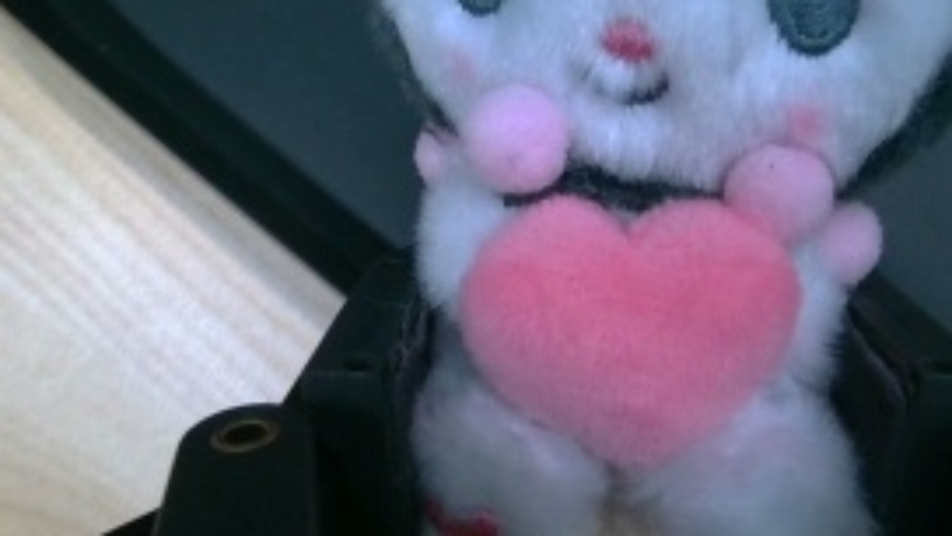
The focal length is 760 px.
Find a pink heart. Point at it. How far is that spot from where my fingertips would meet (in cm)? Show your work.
Where the fingertips would meet: at (611, 320), depth ≈ 11.2 cm
Pink heart: at (628, 320), depth ≈ 6.0 cm
Ahead = object depth − fingertip depth = 6.0 − 11.2 = -5.2 cm
Right of the fingertips ≈ -0.3 cm
Down from the fingertips ≈ -0.3 cm
Straight-line distance = √(ahead² + right² + down²) = √((-5.2)² + (-0.3)² + (-0.3)²) = 5.2 cm
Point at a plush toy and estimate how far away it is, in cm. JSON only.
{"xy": [684, 26], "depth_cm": 5.8}
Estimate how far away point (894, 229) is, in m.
0.165
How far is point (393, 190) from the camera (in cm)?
16.4
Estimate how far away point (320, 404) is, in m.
0.071
